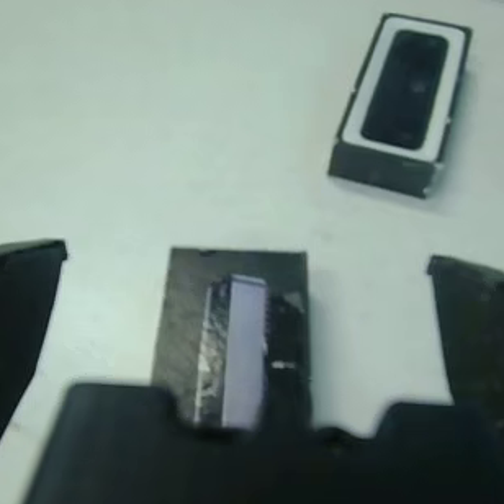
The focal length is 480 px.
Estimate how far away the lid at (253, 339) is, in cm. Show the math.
True span ≈ 5.7 cm
Edge pixels: (158, 337), (307, 341)
Span in the image = √((307 − 158)² + (341 − 337)²) = 149 px
Depth = focal length × true span ÷ span in the image = 480 × 5.7 ÷ 149 = 18.4 cm
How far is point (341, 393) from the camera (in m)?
0.197
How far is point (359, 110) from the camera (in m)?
0.253
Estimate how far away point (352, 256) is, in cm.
23.2
